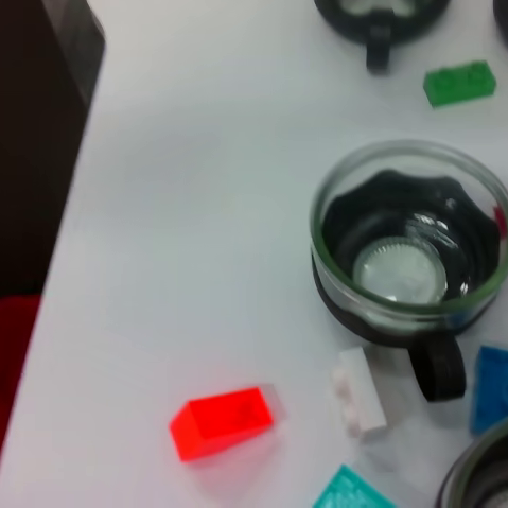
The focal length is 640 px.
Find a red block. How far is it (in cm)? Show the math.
Pixel: (213, 423)
Opposite edges: (172, 436), (266, 405)
Size in pixels = √((266 − 172)² + (436 − 405)²) = 99 px
Physical size ≈ 3.6 cm
Depth = focal length × physical size / size in pixels = 640 × 3.6 / 99 = 23.3 cm
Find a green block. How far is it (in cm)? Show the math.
Pixel: (449, 85)
Opposite edges: (425, 91), (493, 76)
Size in pixels = √((493 − 425)² + (91 − 76)²) = 70 px
Physical size ≈ 3.4 cm
Depth = focal length × physical size / size in pixels = 640 × 3.4 / 70 = 31.1 cm
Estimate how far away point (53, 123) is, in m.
0.84
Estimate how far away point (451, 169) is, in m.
0.26
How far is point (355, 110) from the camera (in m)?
0.32
